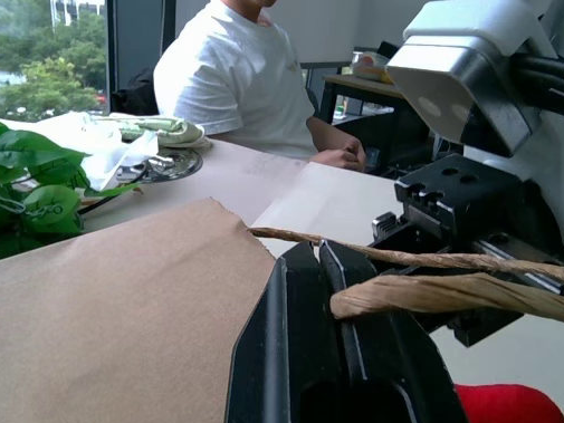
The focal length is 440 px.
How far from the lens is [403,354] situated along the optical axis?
0.059m

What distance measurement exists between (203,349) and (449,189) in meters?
0.096

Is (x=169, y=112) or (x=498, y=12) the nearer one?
(x=498, y=12)

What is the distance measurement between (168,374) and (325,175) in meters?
0.564

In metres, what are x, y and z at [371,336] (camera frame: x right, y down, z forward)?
(0.013, 0.018, 0.061)

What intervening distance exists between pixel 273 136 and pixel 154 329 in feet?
2.708

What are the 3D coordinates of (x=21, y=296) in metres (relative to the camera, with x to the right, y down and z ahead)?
(-0.096, 0.031, 0.160)

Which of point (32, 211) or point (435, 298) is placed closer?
point (435, 298)

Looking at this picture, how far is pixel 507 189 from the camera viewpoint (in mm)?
138

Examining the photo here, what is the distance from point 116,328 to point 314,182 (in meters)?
0.513

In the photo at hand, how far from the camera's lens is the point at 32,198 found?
1.163ft

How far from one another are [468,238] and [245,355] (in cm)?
10.4

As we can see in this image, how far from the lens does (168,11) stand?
1.007 meters

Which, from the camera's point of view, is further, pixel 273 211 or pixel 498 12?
pixel 273 211

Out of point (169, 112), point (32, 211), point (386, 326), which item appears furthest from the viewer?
point (169, 112)

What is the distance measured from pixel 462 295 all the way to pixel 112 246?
16.2cm

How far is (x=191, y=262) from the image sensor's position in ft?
0.596

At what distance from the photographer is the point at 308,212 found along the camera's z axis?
0.536 meters

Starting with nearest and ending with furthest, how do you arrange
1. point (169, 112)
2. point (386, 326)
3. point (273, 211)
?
1. point (386, 326)
2. point (273, 211)
3. point (169, 112)

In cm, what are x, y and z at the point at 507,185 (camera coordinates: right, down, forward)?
(7.1, -0.8, 13.8)

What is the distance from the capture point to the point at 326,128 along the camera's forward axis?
101.8 centimetres

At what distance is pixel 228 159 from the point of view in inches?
27.52

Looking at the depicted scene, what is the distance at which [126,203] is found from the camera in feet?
1.641
